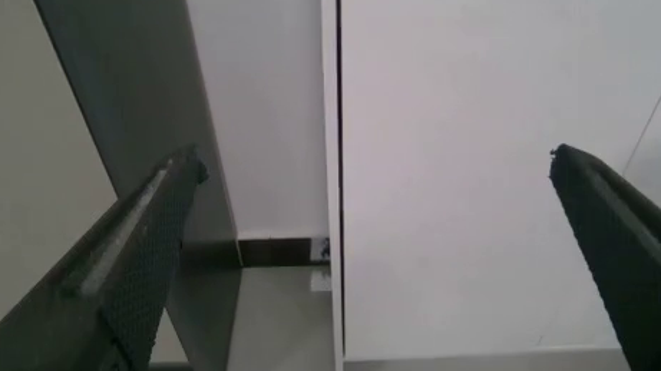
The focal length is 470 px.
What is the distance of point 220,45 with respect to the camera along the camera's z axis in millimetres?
508

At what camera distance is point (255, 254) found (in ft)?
2.39

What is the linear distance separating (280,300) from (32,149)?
1.414 ft

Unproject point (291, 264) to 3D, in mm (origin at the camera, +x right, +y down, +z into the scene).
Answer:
(-60, 124, 741)

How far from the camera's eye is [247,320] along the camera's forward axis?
0.66 meters

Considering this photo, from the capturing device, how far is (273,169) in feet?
2.06

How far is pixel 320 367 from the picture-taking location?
2.012ft

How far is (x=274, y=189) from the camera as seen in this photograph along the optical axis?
25.69 inches

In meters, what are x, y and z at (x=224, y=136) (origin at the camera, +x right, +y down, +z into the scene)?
(-0.131, -0.061, 0.588)

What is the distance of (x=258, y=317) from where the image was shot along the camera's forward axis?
2.175 feet

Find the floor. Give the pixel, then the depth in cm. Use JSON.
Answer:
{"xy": [278, 328], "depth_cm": 65.0}

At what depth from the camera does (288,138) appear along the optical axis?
59.9 centimetres
